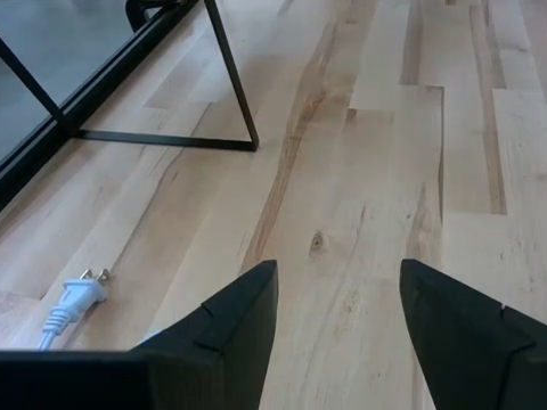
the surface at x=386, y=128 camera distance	12.6 in
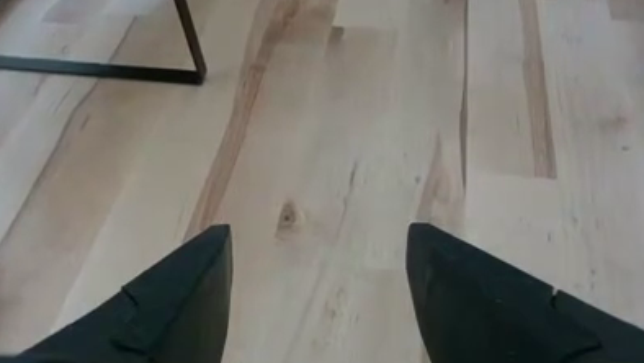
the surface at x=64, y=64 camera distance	13.4 in
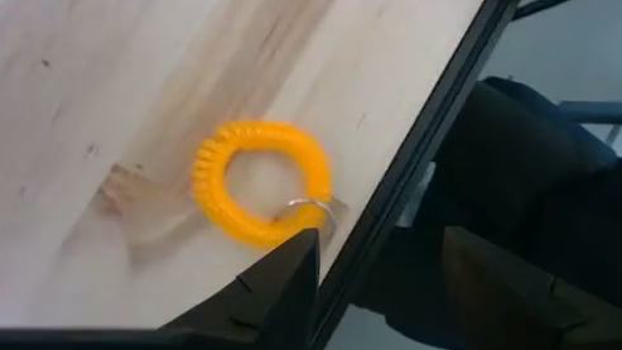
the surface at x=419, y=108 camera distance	7.3 in
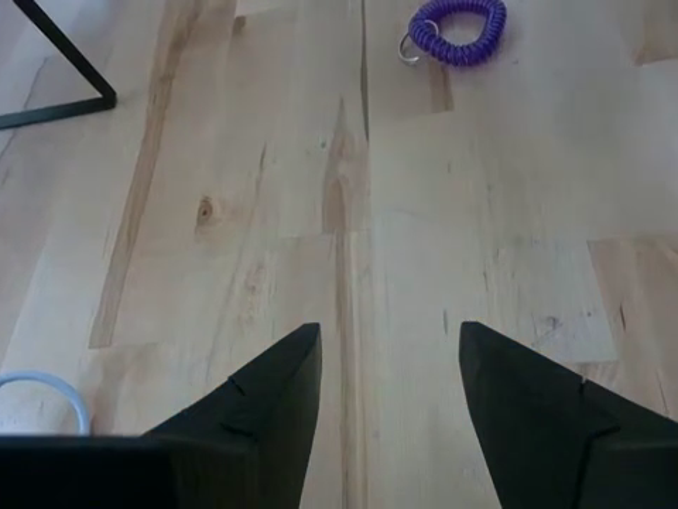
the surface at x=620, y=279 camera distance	6.7 in
